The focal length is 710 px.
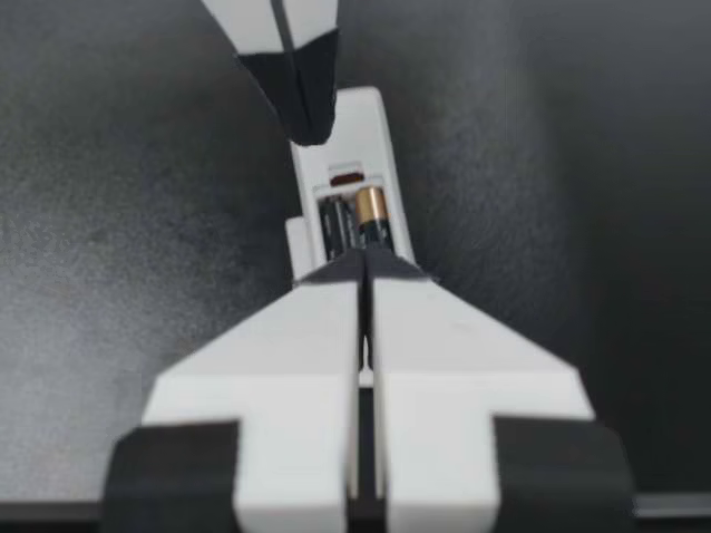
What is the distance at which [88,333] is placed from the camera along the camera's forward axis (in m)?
0.332

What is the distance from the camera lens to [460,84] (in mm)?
363

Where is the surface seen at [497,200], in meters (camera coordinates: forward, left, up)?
(0.341, -0.068, 0.032)

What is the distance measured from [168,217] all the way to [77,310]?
0.202 ft

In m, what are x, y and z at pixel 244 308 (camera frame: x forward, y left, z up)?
(0.331, 0.052, -0.020)

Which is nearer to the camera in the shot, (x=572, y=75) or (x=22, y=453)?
(x=22, y=453)

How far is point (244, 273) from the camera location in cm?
33.7

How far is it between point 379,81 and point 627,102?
0.124 m

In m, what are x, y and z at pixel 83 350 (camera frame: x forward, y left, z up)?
(0.329, 0.127, -0.039)

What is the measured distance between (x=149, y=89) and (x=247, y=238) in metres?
0.103

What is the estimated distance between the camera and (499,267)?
329 mm

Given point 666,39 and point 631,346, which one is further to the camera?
point 666,39

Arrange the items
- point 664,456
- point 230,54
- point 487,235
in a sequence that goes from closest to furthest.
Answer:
1. point 664,456
2. point 487,235
3. point 230,54

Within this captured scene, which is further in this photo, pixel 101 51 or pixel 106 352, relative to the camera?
pixel 101 51

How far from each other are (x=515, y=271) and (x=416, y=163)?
7.2 cm

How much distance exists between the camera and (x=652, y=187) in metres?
0.337

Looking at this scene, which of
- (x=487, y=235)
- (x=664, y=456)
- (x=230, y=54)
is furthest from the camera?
(x=230, y=54)

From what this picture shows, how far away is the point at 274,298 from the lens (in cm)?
33.2

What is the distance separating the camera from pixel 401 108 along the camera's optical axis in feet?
1.184

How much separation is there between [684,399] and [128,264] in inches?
10.24

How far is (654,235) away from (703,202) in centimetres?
3.0

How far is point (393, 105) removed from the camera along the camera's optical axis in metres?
0.362

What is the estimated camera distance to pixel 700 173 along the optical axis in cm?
33.8
